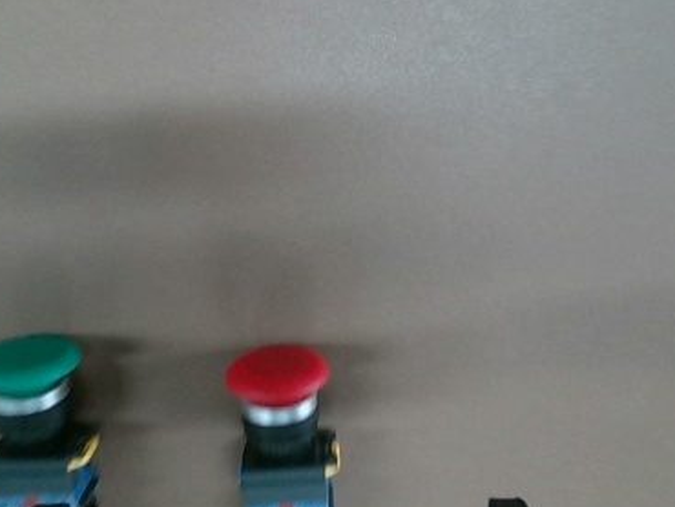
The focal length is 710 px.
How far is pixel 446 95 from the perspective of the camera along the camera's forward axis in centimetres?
26.6

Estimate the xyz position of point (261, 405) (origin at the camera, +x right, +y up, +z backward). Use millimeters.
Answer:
(-28, -56, -261)

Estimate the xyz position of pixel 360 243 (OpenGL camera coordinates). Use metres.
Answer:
(0.009, 0.004, -0.277)

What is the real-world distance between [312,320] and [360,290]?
0.022 metres

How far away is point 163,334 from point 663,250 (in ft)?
0.666

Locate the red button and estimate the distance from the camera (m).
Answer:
[280,445], 0.266 m

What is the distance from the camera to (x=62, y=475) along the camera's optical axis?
264 millimetres

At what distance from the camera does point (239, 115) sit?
0.866 ft

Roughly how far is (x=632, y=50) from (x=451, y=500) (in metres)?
0.197

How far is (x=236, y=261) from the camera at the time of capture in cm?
27.7

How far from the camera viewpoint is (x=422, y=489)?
30.3 cm

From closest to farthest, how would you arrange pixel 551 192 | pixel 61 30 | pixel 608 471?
pixel 61 30, pixel 551 192, pixel 608 471

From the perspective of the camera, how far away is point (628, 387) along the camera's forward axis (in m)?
0.296

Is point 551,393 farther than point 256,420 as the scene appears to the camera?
Yes

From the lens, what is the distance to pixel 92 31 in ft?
0.837

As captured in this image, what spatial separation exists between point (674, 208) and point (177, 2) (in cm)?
20.5

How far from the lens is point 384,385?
29.1 centimetres

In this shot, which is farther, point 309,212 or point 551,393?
point 551,393
